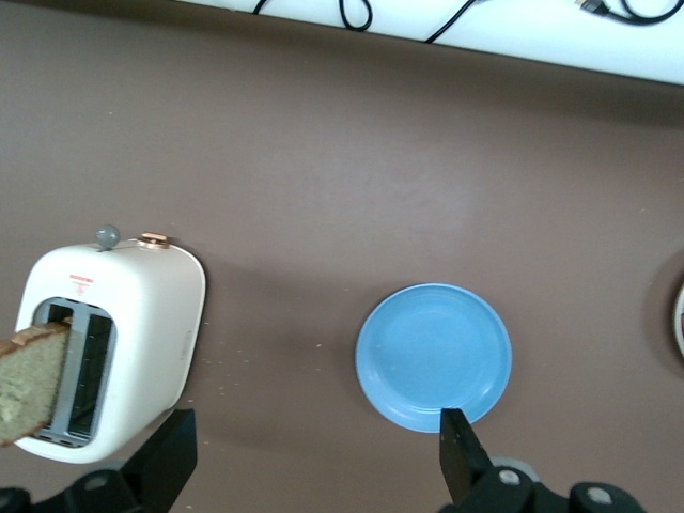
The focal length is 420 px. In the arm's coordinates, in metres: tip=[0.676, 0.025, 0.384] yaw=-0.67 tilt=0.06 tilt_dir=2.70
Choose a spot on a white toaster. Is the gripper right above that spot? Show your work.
White toaster: at (131, 296)
Going straight down, the gripper lands at: (354, 277)
Gap right in the picture ≈ -0.211 m
Gap up in the picture ≈ 0.007 m, ignoring height (the point only appears below the landing spot because of the viewpoint)
Picture right, in the arm's axes = (cos(yaw), sin(yaw)) = (cos(-0.67), sin(-0.67)) = (0.784, -0.621)
Picture up, in the arm's axes = (-sin(yaw), cos(yaw)) = (0.621, 0.784)
Move = gap right × picture right + gap up × picture up = -0.211 × (0.784, -0.621) + 0.007 × (0.621, 0.784) = (-0.161, 0.137) m
Goal = tip + move = (0.676, 0.025) + (-0.161, 0.137) = (0.515, 0.162) m
Length of the move = √((-0.161)² + 0.137²) = 0.211 m
Lined up (within 0.02 m)? 0.211 ≥ 0.02, so no
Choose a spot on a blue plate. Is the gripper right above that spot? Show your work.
Blue plate: at (433, 347)
Going straight down, the gripper lands at: (354, 277)
Gap right in the picture ≈ 0.103 m
Gap up in the picture ≈ -0.095 m
Picture right, in the arm's axes = (cos(yaw), sin(yaw)) = (cos(-0.67), sin(-0.67)) = (0.784, -0.621)
Picture up, in the arm's axes = (-sin(yaw), cos(yaw)) = (0.621, 0.784)
Move = gap right × picture right + gap up × picture up = 0.103 × (0.784, -0.621) + (-0.095) × (0.621, 0.784) = (0.022, -0.138) m
Goal = tip + move = (0.676, 0.025) + (0.022, -0.138) = (0.698, -0.113) m
Length of the move = √(0.022² + (-0.138)²) = 0.140 m
Lined up (within 0.02 m)? 0.140 ≥ 0.02, so no
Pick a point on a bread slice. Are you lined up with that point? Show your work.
Bread slice: at (32, 358)
Going straight down, the gripper lands at: (354, 277)
Gap right in the picture ≈ -0.293 m
Gap up in the picture ≈ -0.044 m
Picture right, in the arm's axes = (cos(yaw), sin(yaw)) = (cos(-0.67), sin(-0.67)) = (0.784, -0.621)
Picture up, in the arm's axes = (-sin(yaw), cos(yaw)) = (0.621, 0.784)
Move = gap right × picture right + gap up × picture up = -0.293 × (0.784, -0.621) + (-0.044) × (0.621, 0.784) = (-0.257, 0.147) m
Goal = tip + move = (0.676, 0.025) + (-0.257, 0.147) = (0.419, 0.172) m
Length of the move = √((-0.257)² + 0.147²) = 0.296 m
Lined up (within 0.02 m)? 0.296 ≥ 0.02, so no
